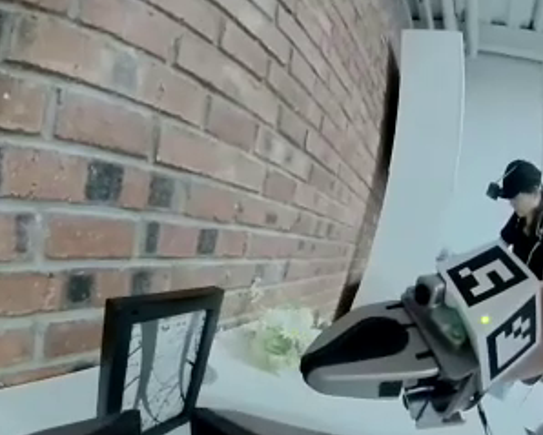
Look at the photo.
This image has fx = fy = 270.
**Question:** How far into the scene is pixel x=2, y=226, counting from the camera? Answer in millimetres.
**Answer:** 160 mm

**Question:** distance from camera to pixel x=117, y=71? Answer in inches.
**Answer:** 9.5 in

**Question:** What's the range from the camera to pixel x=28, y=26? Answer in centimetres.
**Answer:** 15.6 cm

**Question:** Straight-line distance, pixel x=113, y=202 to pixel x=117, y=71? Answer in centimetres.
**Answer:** 13.9 cm

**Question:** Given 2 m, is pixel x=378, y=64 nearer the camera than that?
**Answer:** yes

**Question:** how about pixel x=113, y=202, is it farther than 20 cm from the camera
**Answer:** yes

